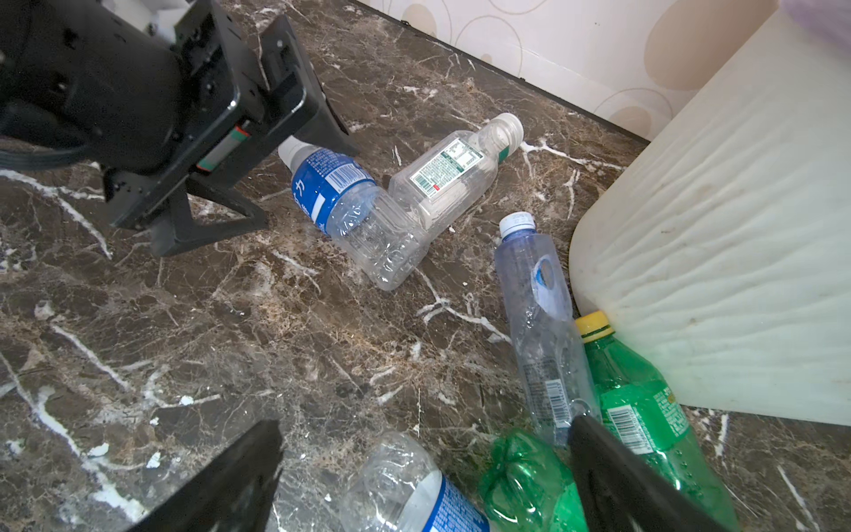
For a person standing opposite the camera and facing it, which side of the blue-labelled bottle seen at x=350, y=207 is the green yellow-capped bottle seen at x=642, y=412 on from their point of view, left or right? Left
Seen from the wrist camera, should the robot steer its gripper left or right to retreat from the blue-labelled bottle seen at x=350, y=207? Right
